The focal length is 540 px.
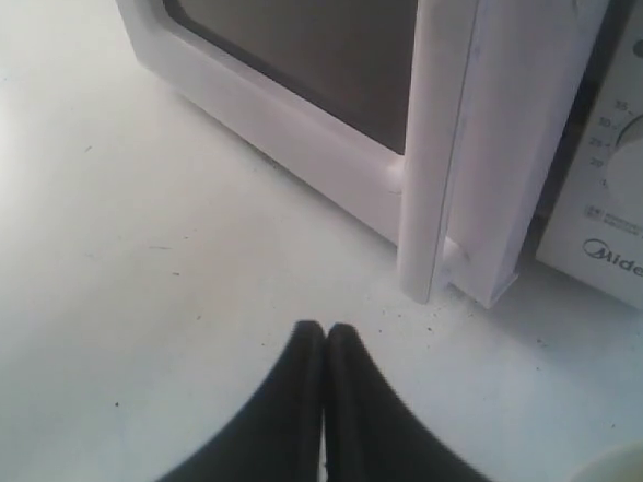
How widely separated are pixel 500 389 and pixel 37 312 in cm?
26.6

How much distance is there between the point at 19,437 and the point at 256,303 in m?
0.14

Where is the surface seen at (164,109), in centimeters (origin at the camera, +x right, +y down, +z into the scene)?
(-13.4, -11.2, 45.9)

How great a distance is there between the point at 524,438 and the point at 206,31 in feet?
0.98

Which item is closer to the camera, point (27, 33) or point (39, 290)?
point (39, 290)

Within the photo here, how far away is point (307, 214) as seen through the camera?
361 millimetres

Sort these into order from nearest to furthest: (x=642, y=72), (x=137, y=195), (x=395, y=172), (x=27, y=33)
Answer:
(x=642, y=72)
(x=395, y=172)
(x=137, y=195)
(x=27, y=33)

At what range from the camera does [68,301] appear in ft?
1.09

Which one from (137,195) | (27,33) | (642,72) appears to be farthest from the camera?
(27,33)

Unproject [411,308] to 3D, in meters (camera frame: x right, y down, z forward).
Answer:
(0.051, 0.038, 0.305)

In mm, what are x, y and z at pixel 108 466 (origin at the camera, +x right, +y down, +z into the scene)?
(-101, 107, 263)

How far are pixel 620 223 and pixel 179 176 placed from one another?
29.1 cm

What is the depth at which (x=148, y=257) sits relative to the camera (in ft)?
1.15

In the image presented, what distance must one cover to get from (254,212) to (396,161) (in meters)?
0.13

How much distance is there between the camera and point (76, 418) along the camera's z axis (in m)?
0.28

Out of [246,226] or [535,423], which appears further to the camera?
[246,226]

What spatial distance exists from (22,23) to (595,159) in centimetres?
62.1

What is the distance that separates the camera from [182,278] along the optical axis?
33.5 cm

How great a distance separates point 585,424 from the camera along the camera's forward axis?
10.00 inches

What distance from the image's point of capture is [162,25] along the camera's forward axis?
371 mm

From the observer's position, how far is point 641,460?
203 mm

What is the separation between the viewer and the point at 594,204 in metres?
0.23

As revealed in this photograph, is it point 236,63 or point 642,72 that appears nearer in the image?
point 642,72
